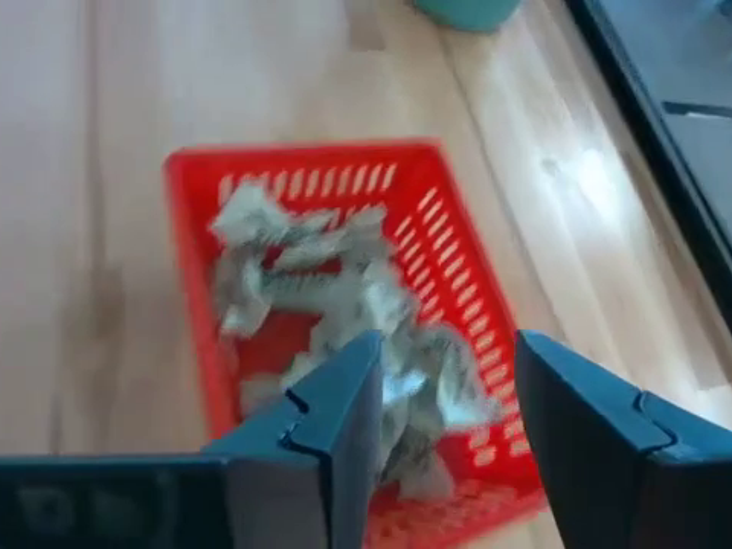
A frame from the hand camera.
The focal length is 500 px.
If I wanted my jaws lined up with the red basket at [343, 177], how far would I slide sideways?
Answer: Left: 4 cm
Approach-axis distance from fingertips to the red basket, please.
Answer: Roughly 12 cm
